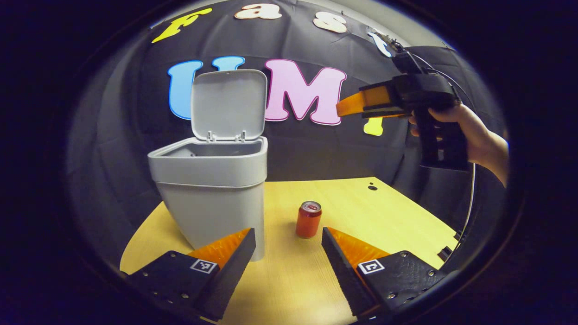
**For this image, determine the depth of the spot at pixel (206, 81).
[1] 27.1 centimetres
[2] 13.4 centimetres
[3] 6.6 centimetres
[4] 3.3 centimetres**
[1] 27.1 centimetres

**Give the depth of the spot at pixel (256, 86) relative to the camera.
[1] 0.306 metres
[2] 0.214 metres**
[1] 0.306 metres

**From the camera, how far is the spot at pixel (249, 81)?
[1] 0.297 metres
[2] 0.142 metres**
[1] 0.297 metres

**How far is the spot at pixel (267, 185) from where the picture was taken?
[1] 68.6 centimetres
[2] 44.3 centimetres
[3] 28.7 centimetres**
[1] 68.6 centimetres

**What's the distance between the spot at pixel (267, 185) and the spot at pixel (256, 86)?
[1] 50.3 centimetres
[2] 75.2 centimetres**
[1] 50.3 centimetres

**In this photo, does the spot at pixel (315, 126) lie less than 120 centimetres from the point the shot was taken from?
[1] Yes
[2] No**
[1] Yes

